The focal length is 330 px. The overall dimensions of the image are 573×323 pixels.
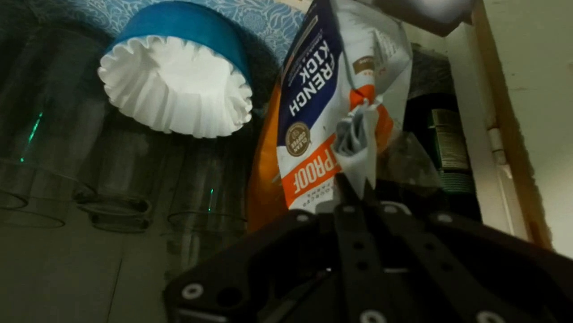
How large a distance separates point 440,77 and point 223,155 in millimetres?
231

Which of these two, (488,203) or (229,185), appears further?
(229,185)

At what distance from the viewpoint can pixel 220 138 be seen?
13.93 inches

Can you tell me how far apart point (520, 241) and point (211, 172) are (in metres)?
0.281

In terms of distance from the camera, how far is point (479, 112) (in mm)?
250

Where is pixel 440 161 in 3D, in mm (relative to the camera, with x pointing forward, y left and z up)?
(306, -141, 1)

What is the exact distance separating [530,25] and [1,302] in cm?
56.2

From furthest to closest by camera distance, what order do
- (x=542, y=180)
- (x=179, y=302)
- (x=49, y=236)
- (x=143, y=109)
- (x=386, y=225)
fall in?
1. (x=49, y=236)
2. (x=143, y=109)
3. (x=542, y=180)
4. (x=386, y=225)
5. (x=179, y=302)

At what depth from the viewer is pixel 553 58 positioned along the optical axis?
22.7 centimetres

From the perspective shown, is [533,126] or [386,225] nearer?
[386,225]

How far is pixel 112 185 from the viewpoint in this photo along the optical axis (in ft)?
0.939

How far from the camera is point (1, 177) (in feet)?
0.788

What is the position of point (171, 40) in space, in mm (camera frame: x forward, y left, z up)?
(222, 80, 83)

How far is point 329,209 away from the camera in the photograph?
0.515 ft

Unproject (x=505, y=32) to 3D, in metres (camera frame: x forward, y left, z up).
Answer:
(0.239, -0.158, 0.094)

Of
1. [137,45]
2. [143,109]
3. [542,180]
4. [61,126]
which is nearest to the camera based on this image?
[542,180]

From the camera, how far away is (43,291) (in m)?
0.372

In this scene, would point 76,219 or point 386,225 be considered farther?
point 76,219

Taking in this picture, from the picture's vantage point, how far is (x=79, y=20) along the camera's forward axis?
0.880 ft

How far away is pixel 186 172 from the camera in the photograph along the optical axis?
1.118ft

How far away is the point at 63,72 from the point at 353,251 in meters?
0.281

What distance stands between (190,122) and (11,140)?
13.1 cm

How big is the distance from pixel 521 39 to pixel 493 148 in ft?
0.268
